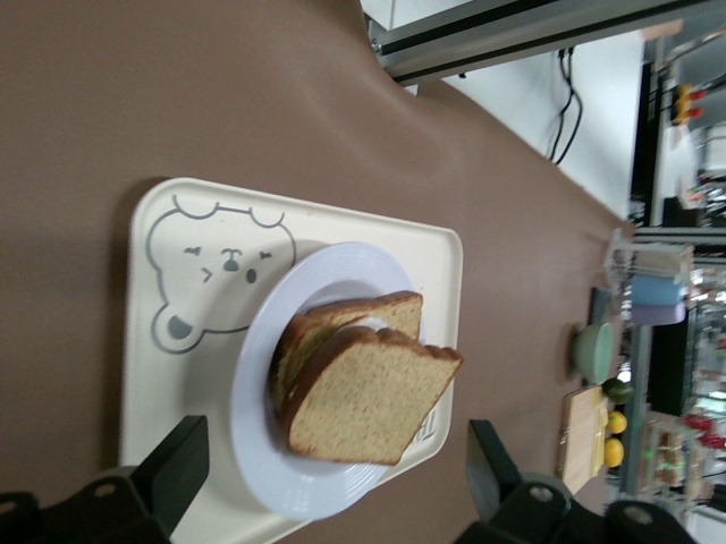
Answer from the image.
Along the line the hand is pointing, how far ahead of the fingertips does the plate near [306, 490] lie (centimetres)? Answer in a sentence.
The forward distance from the fingertips along the tool axis to the plate near [306, 490] is 16.8 centimetres.
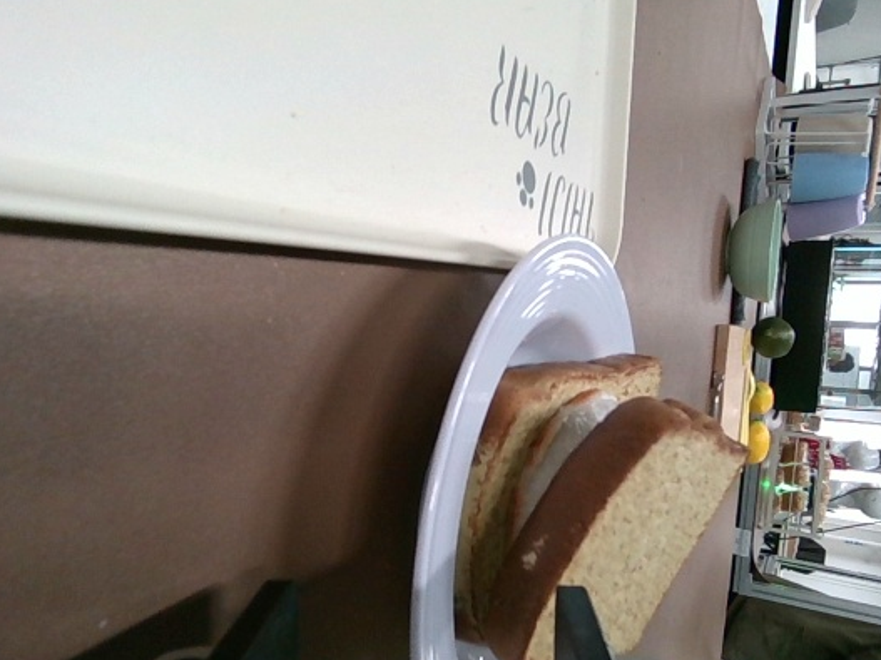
Along the line the hand is pointing, how far ahead of the fingertips does the slice near [622, 515] lie (centimetres)? Answer in a sentence.
The forward distance from the fingertips along the tool axis to the slice near [622, 515] is 4.2 centimetres.
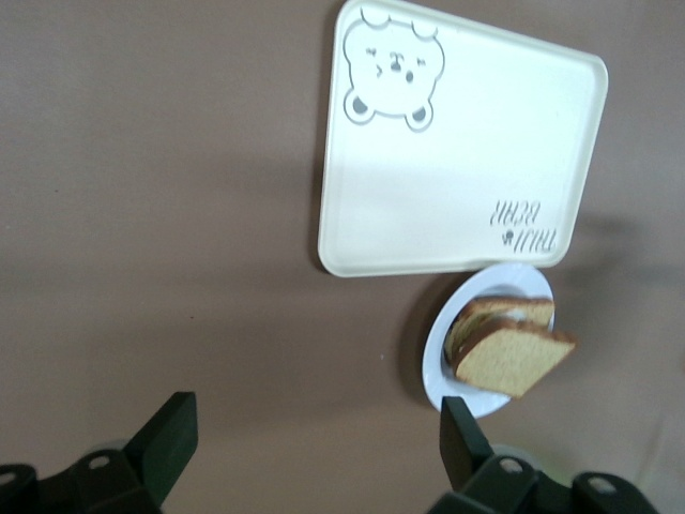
Along the line the hand is pointing, how far ahead of the fingertips does the slice near [505, 358] lie (centimetres)? Answer in a sentence.
The forward distance from the fingertips along the tool axis to the slice near [505, 358] is 32.9 centimetres.
